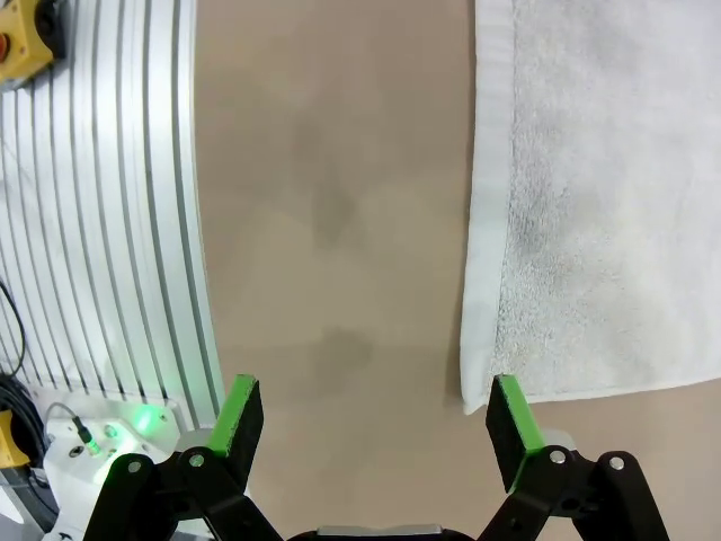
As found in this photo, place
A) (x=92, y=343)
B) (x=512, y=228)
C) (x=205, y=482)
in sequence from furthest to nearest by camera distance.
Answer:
(x=92, y=343) → (x=512, y=228) → (x=205, y=482)

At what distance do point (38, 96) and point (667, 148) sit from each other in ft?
1.71

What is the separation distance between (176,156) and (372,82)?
22.1 cm

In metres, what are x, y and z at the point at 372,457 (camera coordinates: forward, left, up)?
(0.232, -0.006, -0.108)

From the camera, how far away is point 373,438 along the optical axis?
227mm

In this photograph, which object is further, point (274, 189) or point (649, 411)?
point (649, 411)

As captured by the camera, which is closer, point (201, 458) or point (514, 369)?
point (201, 458)

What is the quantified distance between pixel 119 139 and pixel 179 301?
161 mm

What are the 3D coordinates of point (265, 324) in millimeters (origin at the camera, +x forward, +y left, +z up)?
(203, 49, -23)

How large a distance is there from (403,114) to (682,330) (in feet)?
0.69

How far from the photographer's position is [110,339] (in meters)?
0.37

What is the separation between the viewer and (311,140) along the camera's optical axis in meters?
0.17

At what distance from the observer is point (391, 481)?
9.41 inches

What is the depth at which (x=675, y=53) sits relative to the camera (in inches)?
5.74

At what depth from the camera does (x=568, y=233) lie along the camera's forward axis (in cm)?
18.3

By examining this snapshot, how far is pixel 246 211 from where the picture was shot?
0.18m

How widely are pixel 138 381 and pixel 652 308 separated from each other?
0.46m

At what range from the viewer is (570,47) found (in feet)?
0.50

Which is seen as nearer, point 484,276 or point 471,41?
point 471,41

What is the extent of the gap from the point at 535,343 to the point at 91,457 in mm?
457

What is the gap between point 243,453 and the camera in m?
0.11

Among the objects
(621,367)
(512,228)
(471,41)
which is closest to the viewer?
(471,41)

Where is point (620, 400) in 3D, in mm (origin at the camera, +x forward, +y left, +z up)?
(216, -164, -77)
